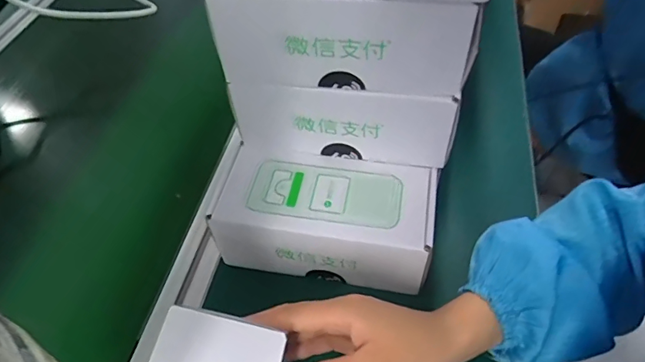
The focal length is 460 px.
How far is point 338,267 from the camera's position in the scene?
0.399 m

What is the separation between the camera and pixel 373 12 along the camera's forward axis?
30.4 centimetres

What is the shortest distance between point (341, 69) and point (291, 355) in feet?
0.726

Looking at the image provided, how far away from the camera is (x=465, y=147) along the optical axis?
92.6cm

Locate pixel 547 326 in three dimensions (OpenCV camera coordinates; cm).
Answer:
(15.7, 10.2, 32.4)

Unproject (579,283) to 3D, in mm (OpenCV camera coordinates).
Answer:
(189, 75, 340)

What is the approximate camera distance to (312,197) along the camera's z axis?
1.271ft

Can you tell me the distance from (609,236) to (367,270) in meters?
0.188

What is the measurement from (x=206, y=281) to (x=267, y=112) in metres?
0.169

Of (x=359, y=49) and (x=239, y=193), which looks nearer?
(x=359, y=49)

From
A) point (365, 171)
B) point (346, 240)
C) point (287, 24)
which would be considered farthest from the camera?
point (365, 171)

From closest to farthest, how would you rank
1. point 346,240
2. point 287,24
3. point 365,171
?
point 287,24
point 346,240
point 365,171

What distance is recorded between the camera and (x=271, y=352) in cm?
28.1

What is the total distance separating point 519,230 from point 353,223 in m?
0.130

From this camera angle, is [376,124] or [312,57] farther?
[376,124]

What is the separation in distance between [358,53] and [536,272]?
0.661 ft

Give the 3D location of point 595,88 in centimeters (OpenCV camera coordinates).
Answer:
(42.6, -14.5, 72.2)

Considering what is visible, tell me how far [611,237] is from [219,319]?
0.294m

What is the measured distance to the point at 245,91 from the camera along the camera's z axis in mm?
375

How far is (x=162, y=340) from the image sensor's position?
27.1cm

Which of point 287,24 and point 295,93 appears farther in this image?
point 295,93

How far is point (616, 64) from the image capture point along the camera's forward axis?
0.667 meters

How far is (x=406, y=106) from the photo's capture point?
0.355 metres
